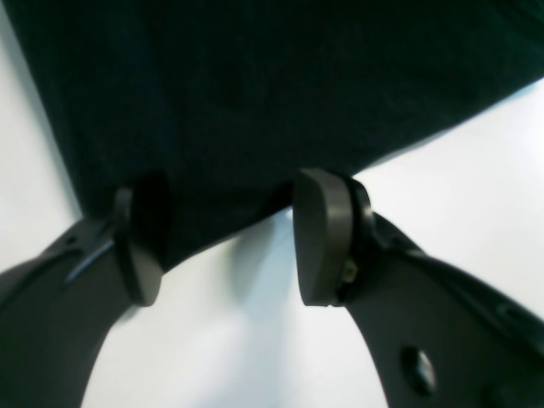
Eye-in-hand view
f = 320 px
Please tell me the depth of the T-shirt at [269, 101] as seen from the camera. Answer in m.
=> 0.115 m
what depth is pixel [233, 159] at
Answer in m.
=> 0.109 m
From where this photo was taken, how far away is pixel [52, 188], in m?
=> 0.101 m
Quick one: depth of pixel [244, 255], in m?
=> 0.110 m
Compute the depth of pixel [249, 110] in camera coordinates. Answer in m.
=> 0.113 m
